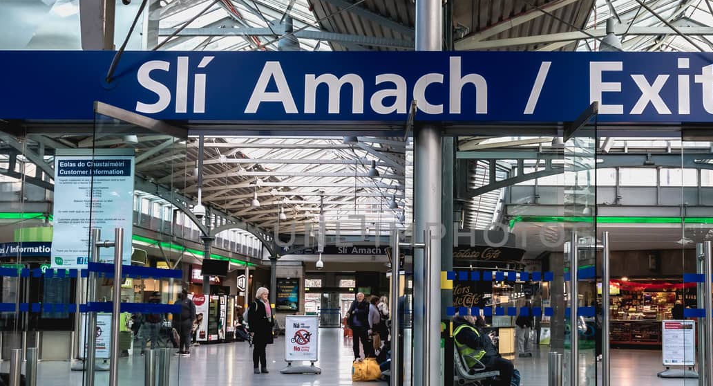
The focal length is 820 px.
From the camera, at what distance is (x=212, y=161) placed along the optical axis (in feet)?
76.6

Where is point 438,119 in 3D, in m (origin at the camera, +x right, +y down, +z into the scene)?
(0.52, -0.47, 5.22)

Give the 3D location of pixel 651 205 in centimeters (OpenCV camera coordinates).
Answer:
(691, 29, 1877)

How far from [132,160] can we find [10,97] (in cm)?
99

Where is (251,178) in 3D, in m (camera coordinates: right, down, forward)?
(-3.80, -0.53, 30.73)

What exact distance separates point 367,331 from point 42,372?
873 cm

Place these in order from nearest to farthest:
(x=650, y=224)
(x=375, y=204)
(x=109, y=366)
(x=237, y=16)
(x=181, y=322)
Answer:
1. (x=109, y=366)
2. (x=181, y=322)
3. (x=237, y=16)
4. (x=650, y=224)
5. (x=375, y=204)

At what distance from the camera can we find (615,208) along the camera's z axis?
18.6 meters

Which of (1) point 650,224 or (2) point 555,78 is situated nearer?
(2) point 555,78

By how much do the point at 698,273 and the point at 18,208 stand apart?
4401 mm

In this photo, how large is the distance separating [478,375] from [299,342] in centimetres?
884

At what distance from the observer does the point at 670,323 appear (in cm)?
1147

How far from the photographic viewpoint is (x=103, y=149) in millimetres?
5038

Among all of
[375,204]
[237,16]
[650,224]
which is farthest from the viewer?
[375,204]

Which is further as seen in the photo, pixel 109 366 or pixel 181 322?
pixel 181 322

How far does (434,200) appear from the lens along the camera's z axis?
522 centimetres

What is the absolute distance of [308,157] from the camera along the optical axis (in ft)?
89.8

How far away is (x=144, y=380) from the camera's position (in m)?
5.05

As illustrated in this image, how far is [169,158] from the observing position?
5.33 metres

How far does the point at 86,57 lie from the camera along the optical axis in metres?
5.52

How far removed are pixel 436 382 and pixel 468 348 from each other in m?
0.31

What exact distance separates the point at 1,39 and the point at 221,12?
9136 millimetres

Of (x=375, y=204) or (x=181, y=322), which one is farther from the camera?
(x=375, y=204)
